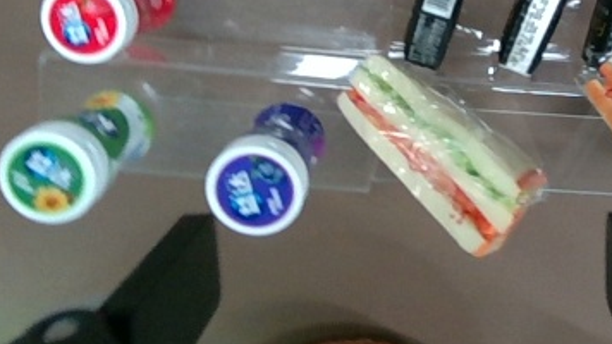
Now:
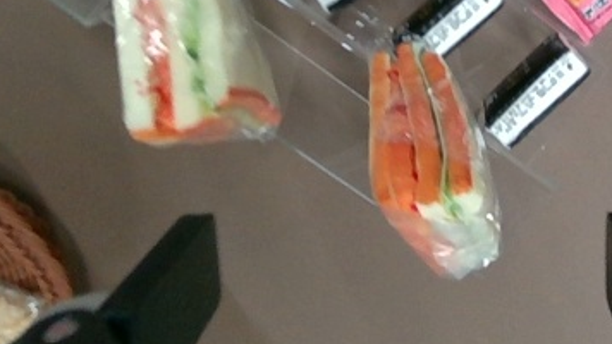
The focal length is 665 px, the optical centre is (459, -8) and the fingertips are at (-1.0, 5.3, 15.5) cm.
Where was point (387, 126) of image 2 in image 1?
out of view
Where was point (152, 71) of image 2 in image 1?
[453, 201]
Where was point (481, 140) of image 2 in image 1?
out of view
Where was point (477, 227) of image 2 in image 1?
out of view
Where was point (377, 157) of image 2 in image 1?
out of view
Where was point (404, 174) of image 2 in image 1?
out of view
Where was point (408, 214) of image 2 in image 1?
out of view
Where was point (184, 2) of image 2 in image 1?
[440, 139]
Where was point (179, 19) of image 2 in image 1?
[445, 153]
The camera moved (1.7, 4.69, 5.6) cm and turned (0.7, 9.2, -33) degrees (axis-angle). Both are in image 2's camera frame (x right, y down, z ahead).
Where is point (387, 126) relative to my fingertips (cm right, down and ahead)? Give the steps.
In image 1: out of view, so can't triangulate
Estimated depth ≈ 34.2 cm
Right of the camera = (x − centre x) × depth ÷ focal length = (387 − 459) × 34.2 ÷ 665 = -3.7 cm
Down from the camera = (y − centre y) × depth ÷ focal length = (126 − (-8)) × 34.2 ÷ 665 = 6.9 cm
From the fingertips = (right, down, depth) − fingertips = (-3.7, 6.9, 34.2) − (-1.0, 5.3, 15.5) = (-2.7, 1.6, 18.7) cm
Between the fingers? no
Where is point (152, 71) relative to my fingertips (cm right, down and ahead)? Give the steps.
In image 1: (453, 201)
Lens distortion: small
Without the rotation = (453, 201) rotated by (-0.7, -9.2, 33) degrees = (231, 147)
Disparity in x = 231 − 152 = 79 px
Pixels from centre = 231 − 459 = -228 px
Depth = (focal length × move right − pixels from centre × move ahead) ÷ disparity = (665 × 1.7 − (-228) × 5.6) ÷ 79 = (1130.5 − (-1276.8)) ÷ 79 = 2407.3 ÷ 79 = 30.5 cm
Right of the camera = (x − centre x) × depth ÷ focal length = (152 − 459) × 30.5 ÷ 665 = -14.1 cm
Down from the camera = (y − centre y) × depth ÷ focal length = (71 − (-8)) × 30.5 ÷ 665 = 3.6 cm
From the fingertips = (right, down, depth) − fingertips = (-14.1, 3.6, 30.5) − (-1.0, 5.3, 15.5) = (-13.1, -1.7, 15.0) cm
Between the fingers? no
